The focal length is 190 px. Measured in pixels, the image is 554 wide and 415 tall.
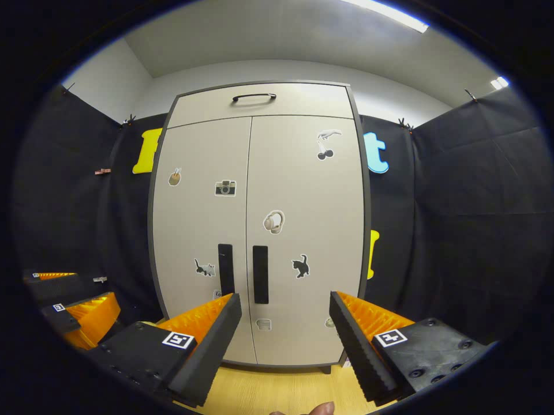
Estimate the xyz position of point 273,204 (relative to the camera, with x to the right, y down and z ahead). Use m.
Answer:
(-0.006, -0.006, 0.332)

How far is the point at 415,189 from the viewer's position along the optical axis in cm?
70.0

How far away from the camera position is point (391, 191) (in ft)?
2.29

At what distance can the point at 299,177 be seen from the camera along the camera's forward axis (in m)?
0.33

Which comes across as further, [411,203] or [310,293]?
[411,203]

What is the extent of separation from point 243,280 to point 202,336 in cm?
26.7

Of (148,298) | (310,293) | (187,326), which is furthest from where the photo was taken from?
(148,298)

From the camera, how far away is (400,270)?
26.43 inches

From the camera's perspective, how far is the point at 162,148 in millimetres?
349

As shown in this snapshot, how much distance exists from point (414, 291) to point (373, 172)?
65.4 centimetres

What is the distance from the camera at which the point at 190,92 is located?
35.8cm

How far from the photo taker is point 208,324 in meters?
0.08

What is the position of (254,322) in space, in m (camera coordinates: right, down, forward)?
(-0.051, 0.272, 0.315)

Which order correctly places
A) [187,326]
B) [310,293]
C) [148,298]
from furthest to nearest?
[148,298]
[310,293]
[187,326]

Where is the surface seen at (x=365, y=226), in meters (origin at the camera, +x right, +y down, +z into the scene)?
(0.168, 0.041, 0.321)

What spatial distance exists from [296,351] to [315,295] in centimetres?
19.2

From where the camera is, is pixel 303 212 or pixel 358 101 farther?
pixel 358 101

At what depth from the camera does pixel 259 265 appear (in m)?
0.32

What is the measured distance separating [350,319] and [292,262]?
24.1cm

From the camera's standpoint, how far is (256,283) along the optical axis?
0.32 meters

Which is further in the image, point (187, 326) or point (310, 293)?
point (310, 293)

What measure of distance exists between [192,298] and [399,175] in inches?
35.89

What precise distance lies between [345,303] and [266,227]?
0.765 feet
